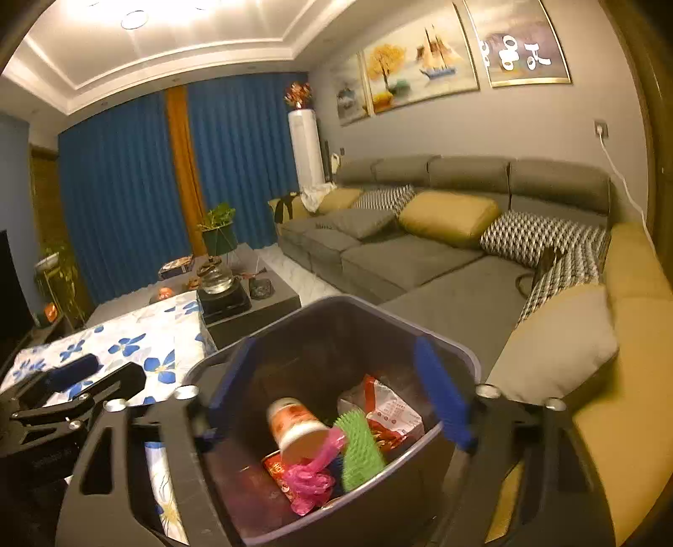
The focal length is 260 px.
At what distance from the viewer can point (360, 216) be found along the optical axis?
1767mm

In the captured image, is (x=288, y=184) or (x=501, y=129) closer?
(x=501, y=129)

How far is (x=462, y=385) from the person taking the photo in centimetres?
7.7

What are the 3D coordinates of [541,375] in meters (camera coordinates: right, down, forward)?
(0.277, 0.135, 0.245)

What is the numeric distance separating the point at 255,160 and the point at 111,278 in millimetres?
2390

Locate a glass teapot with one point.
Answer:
[217,276]

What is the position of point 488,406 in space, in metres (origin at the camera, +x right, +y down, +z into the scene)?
(0.049, 0.042, 0.064)

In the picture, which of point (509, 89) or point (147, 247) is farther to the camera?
point (147, 247)

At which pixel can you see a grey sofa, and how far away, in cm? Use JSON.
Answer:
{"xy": [421, 261], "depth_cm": 119.0}

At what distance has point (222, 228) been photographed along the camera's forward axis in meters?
1.226

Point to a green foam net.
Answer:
(360, 446)

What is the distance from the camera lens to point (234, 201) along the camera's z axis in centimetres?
296.8

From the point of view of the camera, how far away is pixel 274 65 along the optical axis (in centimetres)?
242.6

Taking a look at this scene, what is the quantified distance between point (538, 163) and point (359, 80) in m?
1.991

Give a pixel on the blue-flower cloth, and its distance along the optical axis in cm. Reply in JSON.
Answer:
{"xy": [139, 337], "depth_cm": 40.5}

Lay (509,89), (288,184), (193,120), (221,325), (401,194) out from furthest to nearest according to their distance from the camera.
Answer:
(288,184), (193,120), (401,194), (509,89), (221,325)

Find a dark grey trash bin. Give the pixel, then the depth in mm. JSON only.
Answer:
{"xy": [459, 349], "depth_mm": 179}

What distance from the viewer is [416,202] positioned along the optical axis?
1598 millimetres

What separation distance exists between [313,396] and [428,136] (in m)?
2.057

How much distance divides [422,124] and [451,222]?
1033mm

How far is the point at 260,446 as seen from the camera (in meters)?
0.271

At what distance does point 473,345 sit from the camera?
59.8 cm

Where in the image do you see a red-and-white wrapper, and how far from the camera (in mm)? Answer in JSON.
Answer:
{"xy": [391, 410], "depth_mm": 281}
